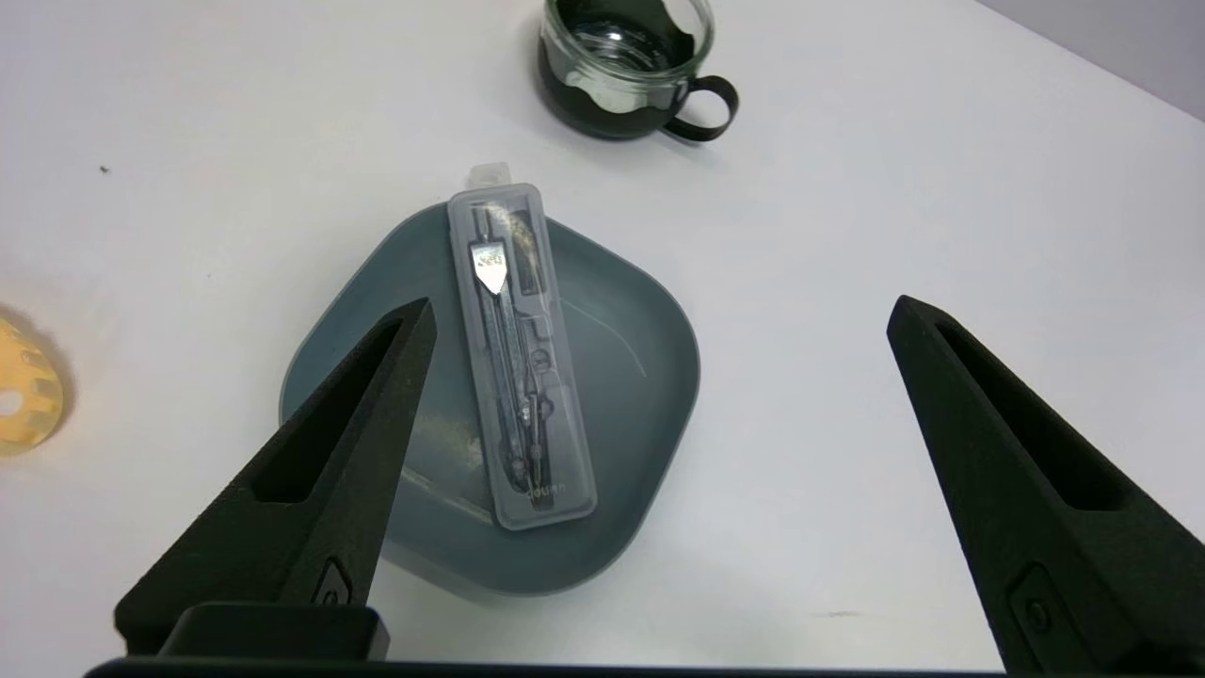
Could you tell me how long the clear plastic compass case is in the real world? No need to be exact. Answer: About 126 mm
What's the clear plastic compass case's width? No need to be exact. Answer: About 36 mm
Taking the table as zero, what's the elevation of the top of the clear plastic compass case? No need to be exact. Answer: About 35 mm
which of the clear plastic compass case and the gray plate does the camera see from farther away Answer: The gray plate
